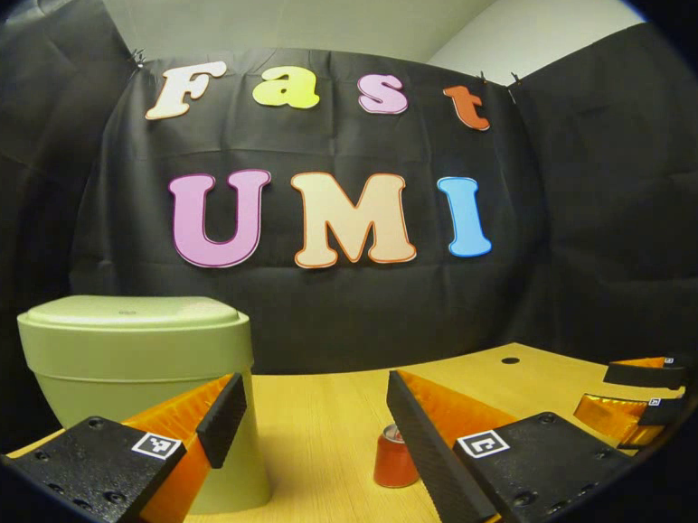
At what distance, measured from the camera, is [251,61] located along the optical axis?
754 mm

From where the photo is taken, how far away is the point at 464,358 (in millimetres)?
761

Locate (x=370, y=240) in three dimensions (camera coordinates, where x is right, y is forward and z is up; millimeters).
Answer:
(58, 772, 63)

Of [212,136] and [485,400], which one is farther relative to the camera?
[212,136]

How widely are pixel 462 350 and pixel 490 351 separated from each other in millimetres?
97

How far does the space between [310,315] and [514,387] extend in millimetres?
544

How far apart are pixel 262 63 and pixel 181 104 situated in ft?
1.137

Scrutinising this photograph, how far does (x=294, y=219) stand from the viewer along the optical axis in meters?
0.724

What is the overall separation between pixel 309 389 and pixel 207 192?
626 millimetres

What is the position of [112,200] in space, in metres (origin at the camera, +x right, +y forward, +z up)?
(-0.685, 0.606, 0.195)

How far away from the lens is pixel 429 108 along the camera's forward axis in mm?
854

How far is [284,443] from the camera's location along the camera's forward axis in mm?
367

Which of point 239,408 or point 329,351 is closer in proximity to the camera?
point 239,408

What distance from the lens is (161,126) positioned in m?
0.653

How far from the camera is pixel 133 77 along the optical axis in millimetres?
621

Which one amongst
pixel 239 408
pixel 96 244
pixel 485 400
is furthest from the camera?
pixel 96 244

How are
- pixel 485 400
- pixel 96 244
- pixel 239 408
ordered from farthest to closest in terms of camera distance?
1. pixel 96 244
2. pixel 485 400
3. pixel 239 408

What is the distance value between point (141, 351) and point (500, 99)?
4.345 ft

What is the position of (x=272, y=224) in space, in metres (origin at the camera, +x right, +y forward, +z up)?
(-0.196, 0.711, 0.108)

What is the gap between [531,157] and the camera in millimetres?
823

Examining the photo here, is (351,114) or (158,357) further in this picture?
(351,114)

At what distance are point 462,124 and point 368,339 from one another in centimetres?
87.9

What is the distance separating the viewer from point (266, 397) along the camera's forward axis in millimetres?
540
